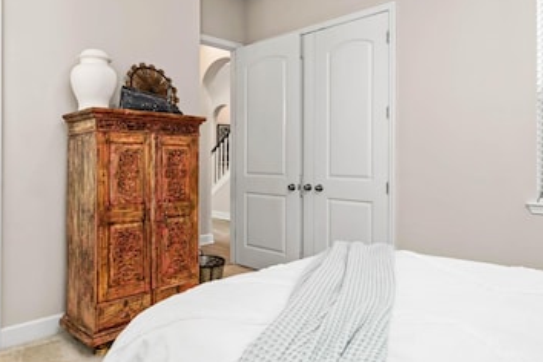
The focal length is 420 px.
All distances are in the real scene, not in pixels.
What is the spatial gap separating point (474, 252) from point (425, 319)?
2169 mm

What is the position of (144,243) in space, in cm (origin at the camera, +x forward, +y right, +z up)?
(258, -81, -39)

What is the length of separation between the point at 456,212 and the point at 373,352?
8.19 feet

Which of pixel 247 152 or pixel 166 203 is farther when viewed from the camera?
pixel 247 152

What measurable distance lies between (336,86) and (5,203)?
8.98 feet

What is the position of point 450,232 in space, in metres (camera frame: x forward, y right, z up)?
(3.27, 1.24, -0.36)

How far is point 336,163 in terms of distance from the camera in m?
3.76

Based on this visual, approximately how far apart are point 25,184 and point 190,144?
43.3 inches

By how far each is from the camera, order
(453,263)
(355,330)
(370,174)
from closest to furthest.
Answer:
1. (355,330)
2. (453,263)
3. (370,174)

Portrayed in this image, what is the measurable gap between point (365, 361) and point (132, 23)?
2864 millimetres

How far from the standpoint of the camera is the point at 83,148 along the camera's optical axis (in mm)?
2444

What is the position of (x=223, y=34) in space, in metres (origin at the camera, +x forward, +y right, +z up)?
(4.30, -0.52, 1.52)

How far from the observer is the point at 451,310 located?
1313mm

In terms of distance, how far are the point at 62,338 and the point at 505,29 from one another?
11.5 feet

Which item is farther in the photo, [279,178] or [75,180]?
[279,178]

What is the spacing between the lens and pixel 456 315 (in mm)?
1272

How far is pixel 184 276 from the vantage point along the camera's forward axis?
112 inches

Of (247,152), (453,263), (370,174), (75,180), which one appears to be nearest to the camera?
(453,263)

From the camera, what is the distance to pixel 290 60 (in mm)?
4013

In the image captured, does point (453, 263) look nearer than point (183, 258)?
Yes

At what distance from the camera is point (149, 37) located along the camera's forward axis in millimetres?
3129

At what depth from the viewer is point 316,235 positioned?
389 centimetres

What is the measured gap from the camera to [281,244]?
4113mm
